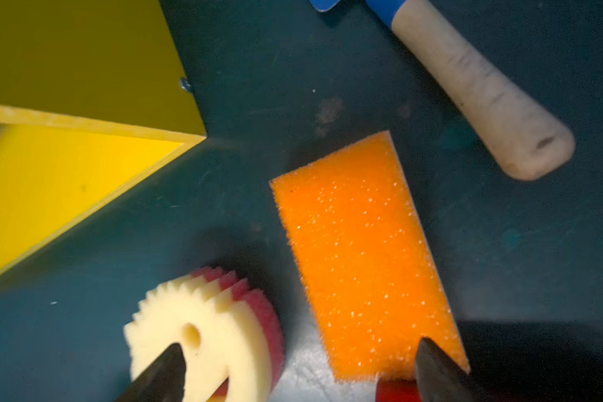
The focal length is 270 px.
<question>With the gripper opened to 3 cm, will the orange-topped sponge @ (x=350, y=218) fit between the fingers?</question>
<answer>no</answer>
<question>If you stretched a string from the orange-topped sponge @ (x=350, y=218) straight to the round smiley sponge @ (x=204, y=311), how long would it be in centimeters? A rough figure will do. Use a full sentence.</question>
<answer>The Euclidean distance from the orange-topped sponge @ (x=350, y=218) to the round smiley sponge @ (x=204, y=311) measures 10 cm.</answer>
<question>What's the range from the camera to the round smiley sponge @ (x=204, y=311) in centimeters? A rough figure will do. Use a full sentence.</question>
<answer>In camera coordinates, the round smiley sponge @ (x=204, y=311) has a depth of 16 cm.</answer>
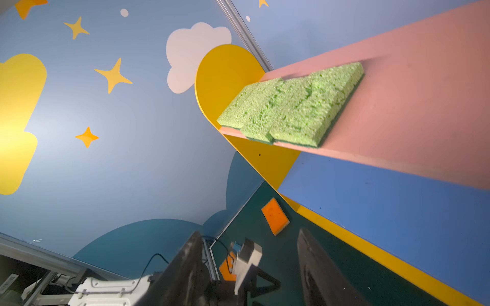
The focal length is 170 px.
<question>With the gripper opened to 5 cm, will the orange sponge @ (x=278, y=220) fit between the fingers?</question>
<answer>no</answer>
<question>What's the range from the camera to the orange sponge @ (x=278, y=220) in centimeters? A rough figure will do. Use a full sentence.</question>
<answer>In camera coordinates, the orange sponge @ (x=278, y=220) has a depth of 62 cm.</answer>
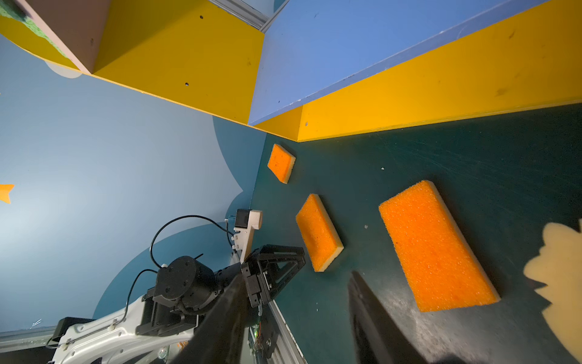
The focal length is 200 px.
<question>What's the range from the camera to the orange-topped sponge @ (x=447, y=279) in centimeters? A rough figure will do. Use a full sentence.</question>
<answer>In camera coordinates, the orange-topped sponge @ (x=447, y=279) has a depth of 20 cm.</answer>
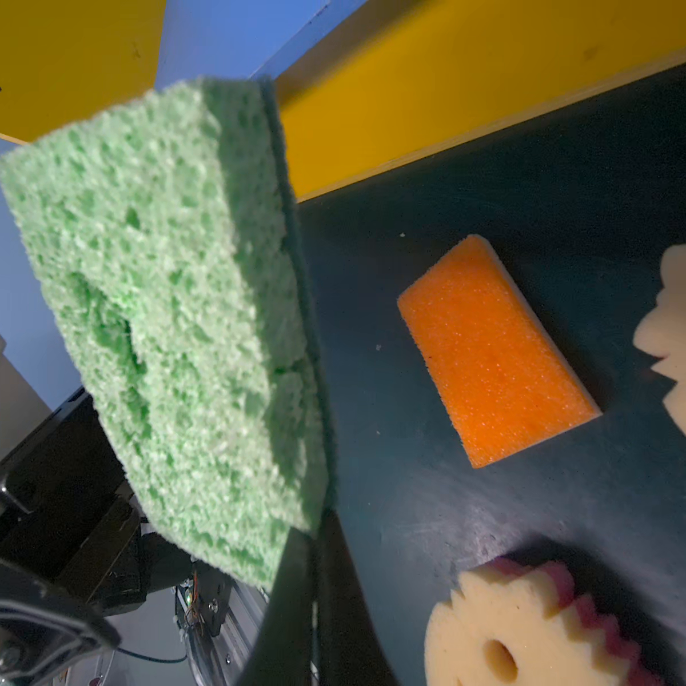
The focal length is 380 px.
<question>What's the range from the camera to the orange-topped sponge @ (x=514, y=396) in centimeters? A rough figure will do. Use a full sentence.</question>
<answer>In camera coordinates, the orange-topped sponge @ (x=514, y=396) has a depth of 21 cm.</answer>
